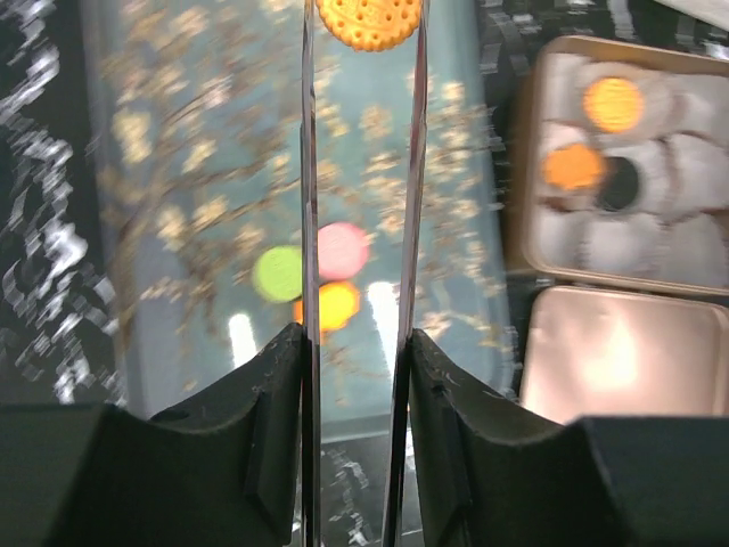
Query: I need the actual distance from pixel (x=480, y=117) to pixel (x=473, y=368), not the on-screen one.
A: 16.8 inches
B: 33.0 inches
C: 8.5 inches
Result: C
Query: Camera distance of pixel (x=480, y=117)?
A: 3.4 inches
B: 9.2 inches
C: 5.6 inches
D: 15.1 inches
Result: D
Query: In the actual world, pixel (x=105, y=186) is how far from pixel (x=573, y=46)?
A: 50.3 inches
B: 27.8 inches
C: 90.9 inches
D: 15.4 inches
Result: D
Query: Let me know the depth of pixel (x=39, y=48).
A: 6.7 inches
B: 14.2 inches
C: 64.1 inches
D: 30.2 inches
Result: B
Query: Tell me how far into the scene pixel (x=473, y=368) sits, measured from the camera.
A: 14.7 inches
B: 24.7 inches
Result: A
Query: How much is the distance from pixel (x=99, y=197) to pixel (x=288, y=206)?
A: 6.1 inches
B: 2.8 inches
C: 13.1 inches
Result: A
